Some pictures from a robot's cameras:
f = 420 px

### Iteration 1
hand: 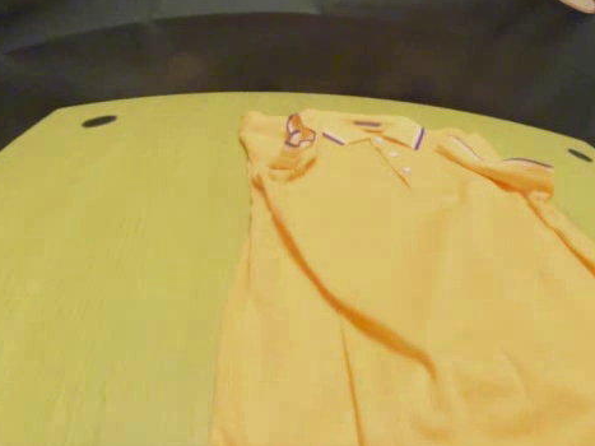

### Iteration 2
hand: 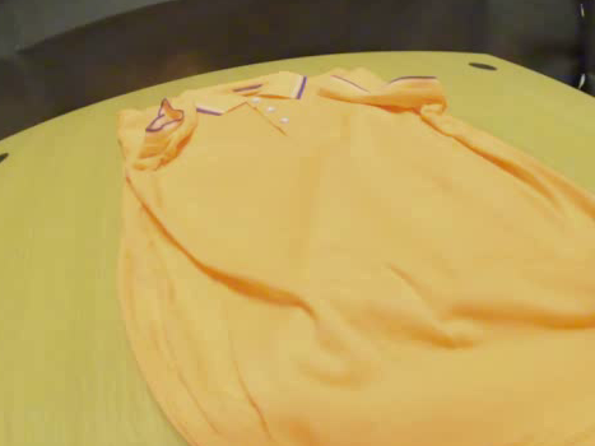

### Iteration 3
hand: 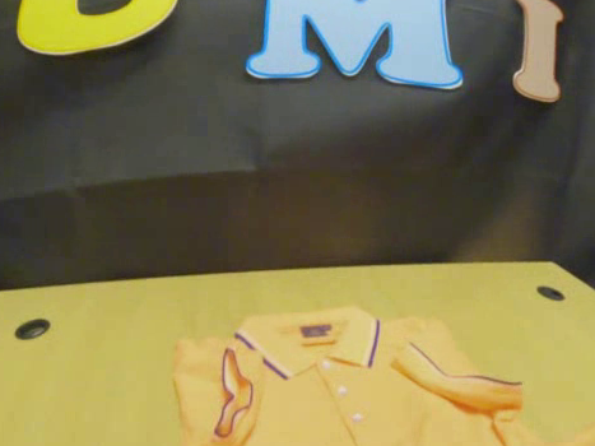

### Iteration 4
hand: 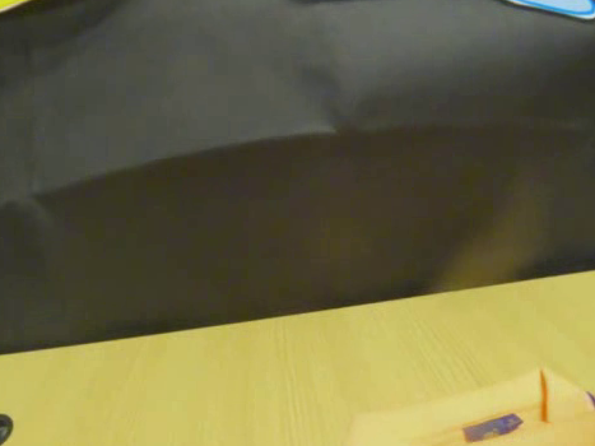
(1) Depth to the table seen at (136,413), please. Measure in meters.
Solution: I'd say 0.266 metres.
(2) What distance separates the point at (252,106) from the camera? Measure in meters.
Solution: 0.369 metres from the camera.
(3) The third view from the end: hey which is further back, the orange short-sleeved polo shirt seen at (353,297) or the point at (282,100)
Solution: It's the point at (282,100).
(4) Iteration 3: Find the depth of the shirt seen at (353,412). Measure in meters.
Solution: Approximately 0.361 metres.
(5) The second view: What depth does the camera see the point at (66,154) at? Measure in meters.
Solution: 0.477 metres, roughly.
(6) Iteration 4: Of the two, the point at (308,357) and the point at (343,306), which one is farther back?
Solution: the point at (343,306)
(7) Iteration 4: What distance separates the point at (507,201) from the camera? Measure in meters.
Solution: 0.404 metres.
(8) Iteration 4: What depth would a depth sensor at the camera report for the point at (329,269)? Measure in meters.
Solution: About 0.406 metres from the camera.
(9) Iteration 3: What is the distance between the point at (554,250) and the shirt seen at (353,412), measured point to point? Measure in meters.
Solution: Best guess: 0.720 metres.
